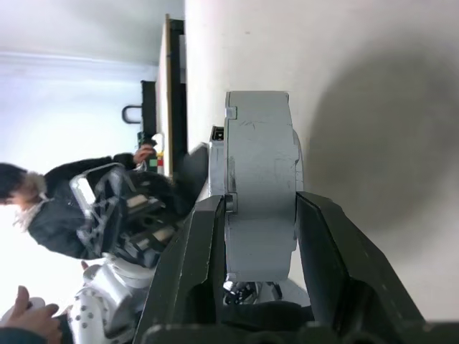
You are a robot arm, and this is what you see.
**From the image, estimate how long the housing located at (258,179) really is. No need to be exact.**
Around 8 centimetres, longest side.

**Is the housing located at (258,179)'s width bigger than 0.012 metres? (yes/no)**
yes

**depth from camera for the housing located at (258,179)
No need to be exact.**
Depth: 9 centimetres.

